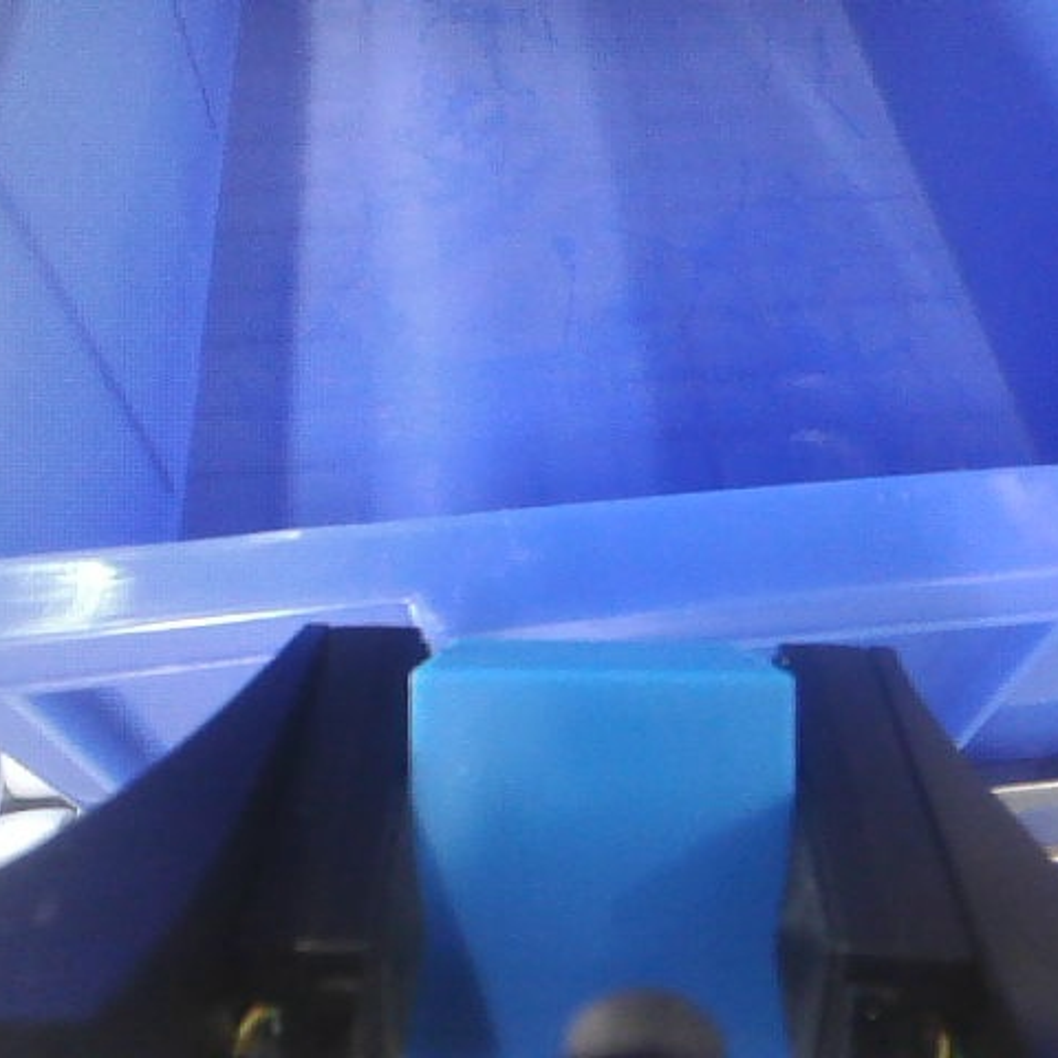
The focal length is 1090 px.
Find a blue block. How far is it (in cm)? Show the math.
Location: (605, 783)
Edges: (602, 644), (602, 995)
Apparent span = 995 - 644 = 351 px
Physical span ~ 3.0 cm
Distance = focal length * physical span / apparent span = 1090 * 3.0 / 351 = 9.3 cm
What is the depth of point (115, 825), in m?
0.08
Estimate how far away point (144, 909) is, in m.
0.07
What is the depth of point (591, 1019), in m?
0.10
